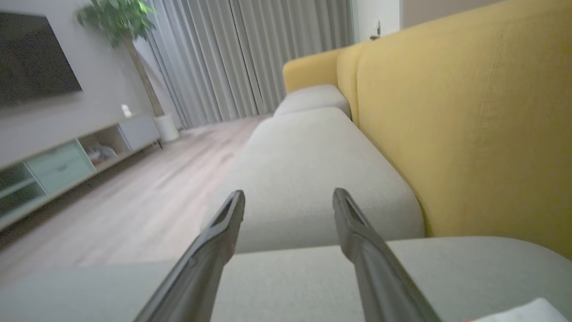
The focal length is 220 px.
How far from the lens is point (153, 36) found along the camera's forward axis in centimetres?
326.3

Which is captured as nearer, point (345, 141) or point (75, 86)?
point (345, 141)

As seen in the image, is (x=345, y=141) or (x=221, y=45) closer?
(x=345, y=141)

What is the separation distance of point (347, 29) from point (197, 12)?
2131 mm

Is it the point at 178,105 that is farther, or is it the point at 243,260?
the point at 178,105

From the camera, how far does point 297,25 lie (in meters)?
2.98

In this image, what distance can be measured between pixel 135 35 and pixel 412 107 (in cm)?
334.9

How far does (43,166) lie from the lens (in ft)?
5.28

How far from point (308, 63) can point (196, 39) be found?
6.318 feet

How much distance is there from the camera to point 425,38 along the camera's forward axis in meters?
0.50

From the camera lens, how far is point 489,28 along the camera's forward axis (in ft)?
1.02

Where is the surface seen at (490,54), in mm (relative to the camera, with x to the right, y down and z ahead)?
(300, -182, 306)

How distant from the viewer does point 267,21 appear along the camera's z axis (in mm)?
3004

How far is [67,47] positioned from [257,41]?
7.202 feet

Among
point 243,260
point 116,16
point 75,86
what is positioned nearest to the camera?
point 243,260

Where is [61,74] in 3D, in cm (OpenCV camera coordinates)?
(-216.8, -101.2, 200.6)

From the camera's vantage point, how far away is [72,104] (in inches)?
84.90

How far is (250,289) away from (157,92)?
3.88 meters

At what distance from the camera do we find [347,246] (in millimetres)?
86

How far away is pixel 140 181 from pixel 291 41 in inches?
104.51

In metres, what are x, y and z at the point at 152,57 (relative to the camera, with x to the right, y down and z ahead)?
(-2.095, -1.891, 3.369)

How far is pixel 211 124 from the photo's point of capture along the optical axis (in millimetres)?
3698

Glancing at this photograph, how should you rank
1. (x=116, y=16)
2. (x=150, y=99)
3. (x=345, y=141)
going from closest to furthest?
(x=345, y=141) → (x=116, y=16) → (x=150, y=99)
